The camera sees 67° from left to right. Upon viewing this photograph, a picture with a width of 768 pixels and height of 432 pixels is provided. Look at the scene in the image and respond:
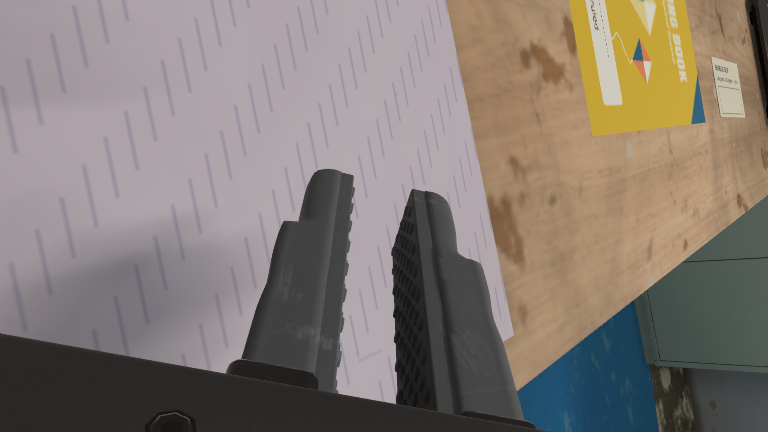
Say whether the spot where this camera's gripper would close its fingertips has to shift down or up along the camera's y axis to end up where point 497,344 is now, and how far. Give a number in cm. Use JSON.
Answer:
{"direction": "down", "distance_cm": 2.3}

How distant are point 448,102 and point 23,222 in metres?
0.20

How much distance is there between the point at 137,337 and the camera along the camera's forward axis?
0.18 meters

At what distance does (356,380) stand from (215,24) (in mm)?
147

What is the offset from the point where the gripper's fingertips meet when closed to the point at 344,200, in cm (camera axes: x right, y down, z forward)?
(-0.6, -0.3, -1.9)

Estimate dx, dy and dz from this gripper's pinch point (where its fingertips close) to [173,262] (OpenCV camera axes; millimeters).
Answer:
(-65, 16, 34)

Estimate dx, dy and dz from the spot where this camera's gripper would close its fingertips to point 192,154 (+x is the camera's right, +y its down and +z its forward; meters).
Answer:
(-0.062, -0.020, 0.043)

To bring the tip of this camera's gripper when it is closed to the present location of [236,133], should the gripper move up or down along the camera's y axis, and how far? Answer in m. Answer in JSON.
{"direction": "up", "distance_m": 0.029}

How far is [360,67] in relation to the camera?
0.26m

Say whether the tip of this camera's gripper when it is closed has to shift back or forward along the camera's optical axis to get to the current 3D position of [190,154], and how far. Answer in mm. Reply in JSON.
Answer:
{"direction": "forward", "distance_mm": 43}

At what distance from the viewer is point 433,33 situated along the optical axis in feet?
0.98

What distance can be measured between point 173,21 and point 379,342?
14.8 centimetres

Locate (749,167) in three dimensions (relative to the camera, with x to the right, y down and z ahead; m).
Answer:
(0.497, -0.066, 0.789)

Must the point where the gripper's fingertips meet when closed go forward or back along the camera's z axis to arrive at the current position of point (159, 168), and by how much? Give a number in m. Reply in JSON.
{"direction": "forward", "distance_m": 0.035}

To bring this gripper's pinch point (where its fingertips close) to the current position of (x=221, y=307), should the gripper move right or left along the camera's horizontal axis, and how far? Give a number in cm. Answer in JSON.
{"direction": "left", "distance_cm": 5.3}

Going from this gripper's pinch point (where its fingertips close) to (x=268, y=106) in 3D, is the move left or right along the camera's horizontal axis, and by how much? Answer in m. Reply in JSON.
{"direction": "left", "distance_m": 0.041}

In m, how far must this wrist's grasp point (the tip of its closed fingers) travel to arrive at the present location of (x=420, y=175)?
0.13

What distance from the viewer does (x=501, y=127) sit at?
0.35 metres

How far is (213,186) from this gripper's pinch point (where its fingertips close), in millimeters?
74

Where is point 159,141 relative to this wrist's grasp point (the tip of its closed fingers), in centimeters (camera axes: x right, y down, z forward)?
(-7.0, -2.4, 3.6)
